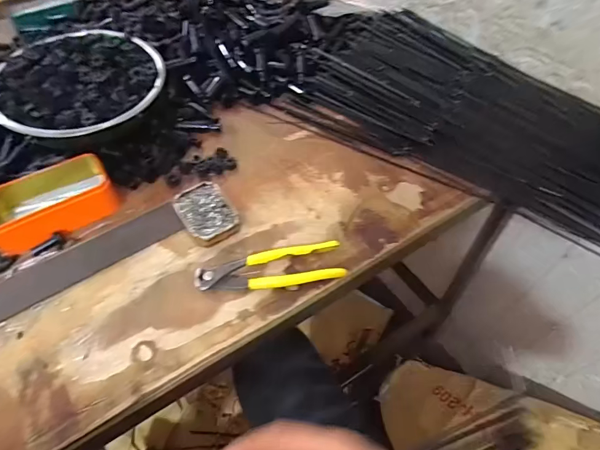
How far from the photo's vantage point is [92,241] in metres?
0.46

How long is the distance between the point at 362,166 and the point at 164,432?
0.87 m

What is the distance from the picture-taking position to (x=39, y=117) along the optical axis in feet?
1.57

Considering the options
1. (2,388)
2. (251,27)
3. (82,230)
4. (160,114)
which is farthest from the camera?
(251,27)

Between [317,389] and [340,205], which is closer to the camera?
[317,389]

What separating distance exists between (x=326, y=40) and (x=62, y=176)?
47.6 cm

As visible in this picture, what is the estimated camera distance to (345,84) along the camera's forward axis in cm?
60.6

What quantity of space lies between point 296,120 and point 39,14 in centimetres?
62.1

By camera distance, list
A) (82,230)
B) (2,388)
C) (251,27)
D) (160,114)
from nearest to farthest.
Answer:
(2,388), (82,230), (160,114), (251,27)

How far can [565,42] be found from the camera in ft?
1.63

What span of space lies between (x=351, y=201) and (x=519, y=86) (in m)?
0.29

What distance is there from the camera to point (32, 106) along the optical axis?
0.48 m

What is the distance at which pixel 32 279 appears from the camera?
1.388ft

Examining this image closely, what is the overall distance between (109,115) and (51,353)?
28.4cm

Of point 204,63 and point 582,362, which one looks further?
point 582,362

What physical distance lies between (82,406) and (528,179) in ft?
1.87

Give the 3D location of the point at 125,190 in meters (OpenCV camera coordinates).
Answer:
(-0.247, -0.048, 0.533)

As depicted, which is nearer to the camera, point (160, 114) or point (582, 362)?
point (160, 114)

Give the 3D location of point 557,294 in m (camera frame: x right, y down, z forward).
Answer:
(0.464, 0.125, 0.681)

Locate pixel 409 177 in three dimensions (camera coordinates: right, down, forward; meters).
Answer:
(0.151, -0.066, 0.521)

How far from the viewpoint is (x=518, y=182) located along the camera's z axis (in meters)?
0.50

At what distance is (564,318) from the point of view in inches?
27.13

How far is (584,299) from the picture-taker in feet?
2.11
